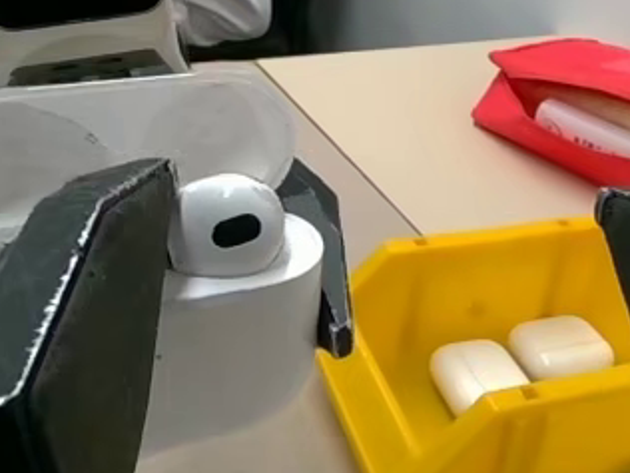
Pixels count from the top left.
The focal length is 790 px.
(1) I'd like the distance from the camera to the point at column 94, row 68. Answer in mm. Digits only.
Solution: 182
(2) Could you figure out which of the point at column 605, row 232 and the point at column 567, row 34 is farther away?
Solution: point at column 567, row 34
(3) Give me the depth of the point at column 623, row 168. Answer in mm. Digits only.
Solution: 595
